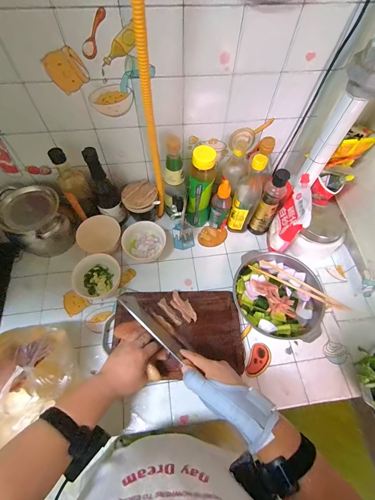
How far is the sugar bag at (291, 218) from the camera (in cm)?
61.3
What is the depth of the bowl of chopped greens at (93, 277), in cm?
60.2
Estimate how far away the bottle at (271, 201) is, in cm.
62.9
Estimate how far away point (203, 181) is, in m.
0.597
